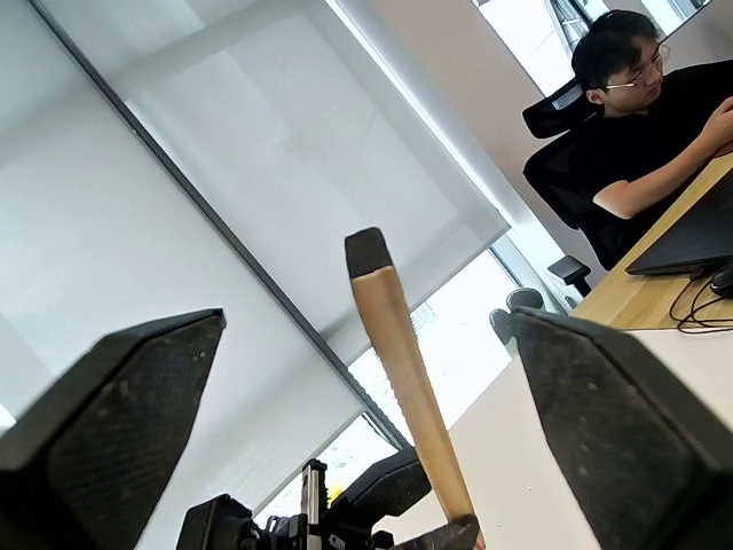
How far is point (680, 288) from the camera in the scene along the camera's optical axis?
1.711 feet

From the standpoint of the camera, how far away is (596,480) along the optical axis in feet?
0.210

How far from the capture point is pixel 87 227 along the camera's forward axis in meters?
1.331

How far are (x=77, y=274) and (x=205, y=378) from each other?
5.259 feet

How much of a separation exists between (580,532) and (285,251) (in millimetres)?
1409

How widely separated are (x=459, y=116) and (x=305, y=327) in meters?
1.129

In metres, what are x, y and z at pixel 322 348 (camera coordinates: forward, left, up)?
(1.523, 0.191, -0.238)

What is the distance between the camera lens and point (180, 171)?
1.468 metres

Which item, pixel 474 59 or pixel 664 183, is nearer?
pixel 664 183

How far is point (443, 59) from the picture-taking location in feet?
4.920

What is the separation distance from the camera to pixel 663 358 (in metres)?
0.430

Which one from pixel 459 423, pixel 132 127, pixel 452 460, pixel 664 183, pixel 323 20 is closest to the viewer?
pixel 452 460

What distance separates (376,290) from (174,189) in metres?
1.621

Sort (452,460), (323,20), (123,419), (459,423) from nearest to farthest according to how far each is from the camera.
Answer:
(123,419)
(452,460)
(459,423)
(323,20)

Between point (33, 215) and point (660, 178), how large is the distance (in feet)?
6.733

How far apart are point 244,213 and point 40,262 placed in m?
0.748

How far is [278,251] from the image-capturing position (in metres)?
1.543

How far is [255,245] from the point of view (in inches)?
59.85

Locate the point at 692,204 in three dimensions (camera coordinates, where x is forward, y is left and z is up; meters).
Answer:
(0.717, -0.677, 0.187)

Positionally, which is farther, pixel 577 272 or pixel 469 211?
pixel 469 211

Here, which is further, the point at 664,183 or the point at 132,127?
the point at 132,127

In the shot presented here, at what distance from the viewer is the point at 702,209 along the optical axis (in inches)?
24.60

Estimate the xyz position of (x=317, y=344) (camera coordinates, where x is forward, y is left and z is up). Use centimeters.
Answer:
(151.8, 21.1, -21.7)
